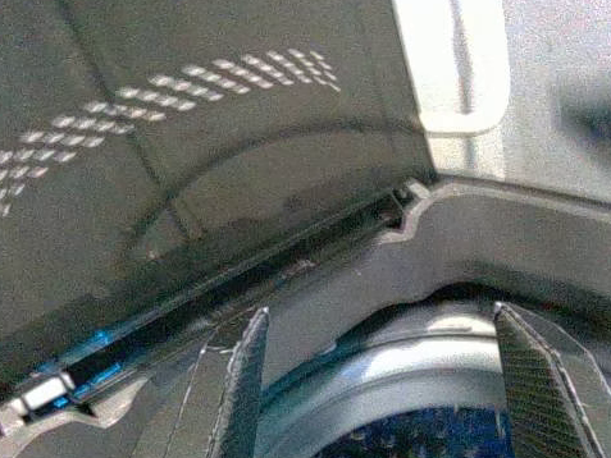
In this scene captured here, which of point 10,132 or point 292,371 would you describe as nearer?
point 10,132

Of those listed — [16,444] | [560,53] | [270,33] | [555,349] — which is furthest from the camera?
[560,53]

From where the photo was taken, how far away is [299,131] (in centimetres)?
43.3

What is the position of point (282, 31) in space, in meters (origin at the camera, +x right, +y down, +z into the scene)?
(-0.018, -0.151, 0.407)

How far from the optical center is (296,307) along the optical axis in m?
0.419

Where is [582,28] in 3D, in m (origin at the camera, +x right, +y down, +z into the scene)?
(0.379, -0.274, 0.718)

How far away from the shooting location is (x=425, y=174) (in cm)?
51.7

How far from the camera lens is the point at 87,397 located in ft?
1.127

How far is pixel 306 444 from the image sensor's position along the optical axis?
505 millimetres

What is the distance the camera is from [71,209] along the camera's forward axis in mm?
340

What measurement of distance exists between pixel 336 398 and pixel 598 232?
0.276 meters

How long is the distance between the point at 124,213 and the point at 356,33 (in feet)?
0.792

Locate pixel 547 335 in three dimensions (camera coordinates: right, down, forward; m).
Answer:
(0.042, 0.019, 0.089)

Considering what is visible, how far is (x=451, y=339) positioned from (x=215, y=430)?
0.443 metres

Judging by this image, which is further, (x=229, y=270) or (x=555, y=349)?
(x=229, y=270)

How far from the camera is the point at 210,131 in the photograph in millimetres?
389

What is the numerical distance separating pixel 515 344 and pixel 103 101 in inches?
12.45

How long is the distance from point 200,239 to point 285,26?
6.95 inches

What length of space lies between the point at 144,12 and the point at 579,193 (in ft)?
1.144

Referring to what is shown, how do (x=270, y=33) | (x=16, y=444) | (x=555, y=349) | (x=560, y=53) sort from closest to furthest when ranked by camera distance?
(x=555, y=349)
(x=16, y=444)
(x=270, y=33)
(x=560, y=53)

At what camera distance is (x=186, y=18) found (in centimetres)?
36.5

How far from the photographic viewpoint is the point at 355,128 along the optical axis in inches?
18.26

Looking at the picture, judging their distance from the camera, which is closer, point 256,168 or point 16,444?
point 16,444
